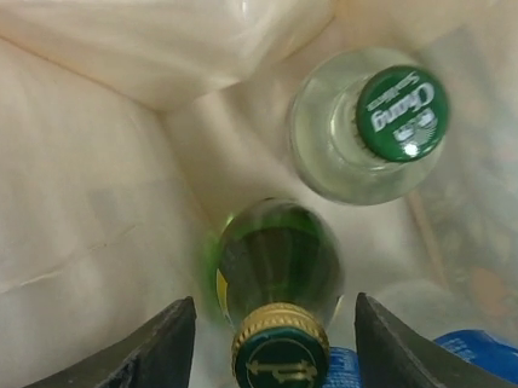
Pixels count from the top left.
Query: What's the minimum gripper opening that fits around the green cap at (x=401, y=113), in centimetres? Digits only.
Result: 2.6
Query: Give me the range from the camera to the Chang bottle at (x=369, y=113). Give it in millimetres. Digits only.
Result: 132
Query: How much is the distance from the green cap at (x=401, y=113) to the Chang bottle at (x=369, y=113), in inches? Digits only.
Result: 0.3
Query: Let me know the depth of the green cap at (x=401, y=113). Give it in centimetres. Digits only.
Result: 13.1
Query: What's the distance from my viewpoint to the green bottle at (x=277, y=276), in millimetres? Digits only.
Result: 166
